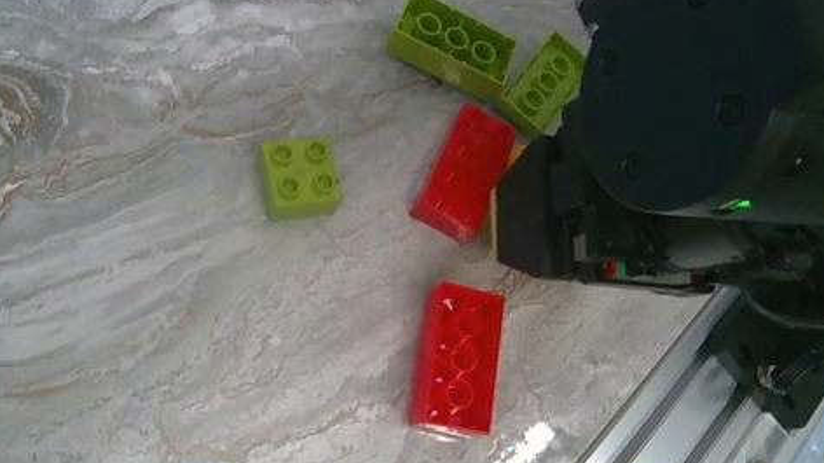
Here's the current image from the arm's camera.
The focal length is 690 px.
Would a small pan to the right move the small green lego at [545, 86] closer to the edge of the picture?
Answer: no
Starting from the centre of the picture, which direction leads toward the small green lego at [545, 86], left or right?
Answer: right
